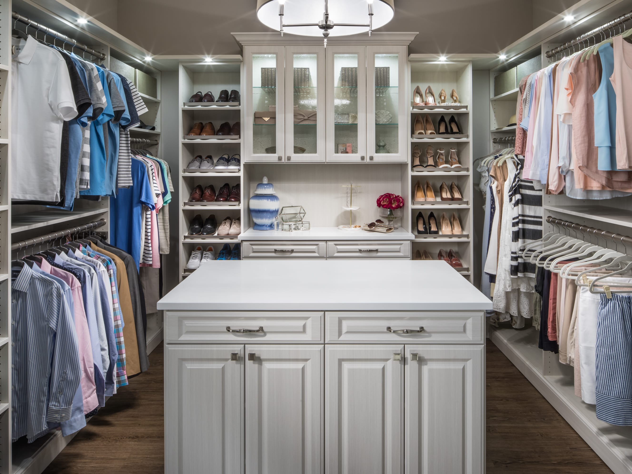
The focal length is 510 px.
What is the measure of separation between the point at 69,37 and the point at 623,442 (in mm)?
3554

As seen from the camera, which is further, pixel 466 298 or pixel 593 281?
pixel 593 281

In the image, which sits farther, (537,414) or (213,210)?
(213,210)

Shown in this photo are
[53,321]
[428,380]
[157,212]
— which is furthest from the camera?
[157,212]

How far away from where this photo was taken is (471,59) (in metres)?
3.78

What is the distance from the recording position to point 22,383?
2132 millimetres

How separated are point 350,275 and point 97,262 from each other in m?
1.28

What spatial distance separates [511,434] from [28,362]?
2.25 meters

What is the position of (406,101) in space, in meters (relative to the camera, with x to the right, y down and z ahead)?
(0.68, -1.02, 3.82)

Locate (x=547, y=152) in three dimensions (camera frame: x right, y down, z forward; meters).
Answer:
(1.21, -0.44, 2.65)

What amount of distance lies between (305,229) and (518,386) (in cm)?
191

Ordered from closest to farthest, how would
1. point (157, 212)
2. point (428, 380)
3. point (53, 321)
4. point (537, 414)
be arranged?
point (428, 380)
point (53, 321)
point (537, 414)
point (157, 212)

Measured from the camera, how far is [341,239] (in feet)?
12.2

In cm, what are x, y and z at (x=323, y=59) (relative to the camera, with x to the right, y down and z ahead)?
(6, -133, 381)

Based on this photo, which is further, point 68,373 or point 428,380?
point 68,373

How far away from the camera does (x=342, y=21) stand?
7.34 feet

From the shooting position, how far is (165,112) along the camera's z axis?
4.23 metres

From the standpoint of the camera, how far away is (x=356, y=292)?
188 centimetres

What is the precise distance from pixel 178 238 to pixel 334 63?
6.11 ft

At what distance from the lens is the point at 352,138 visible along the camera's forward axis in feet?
12.7

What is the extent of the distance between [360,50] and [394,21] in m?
0.54

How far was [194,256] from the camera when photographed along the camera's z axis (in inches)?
156

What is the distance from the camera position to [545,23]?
3.12 m
